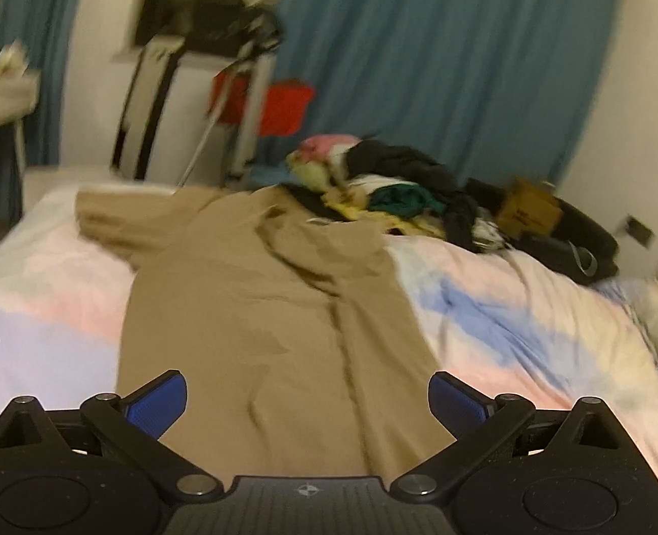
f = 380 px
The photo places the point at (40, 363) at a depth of 271 mm.
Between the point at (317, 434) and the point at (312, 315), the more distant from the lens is the point at (312, 315).
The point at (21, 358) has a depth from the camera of 262 mm.
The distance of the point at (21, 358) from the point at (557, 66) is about 2278 mm.
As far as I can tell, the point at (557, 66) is 1505 mm from the camera.
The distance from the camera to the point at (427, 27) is 1381 mm.
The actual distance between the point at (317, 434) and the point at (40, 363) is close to 280 mm.
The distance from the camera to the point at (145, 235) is 480 mm.
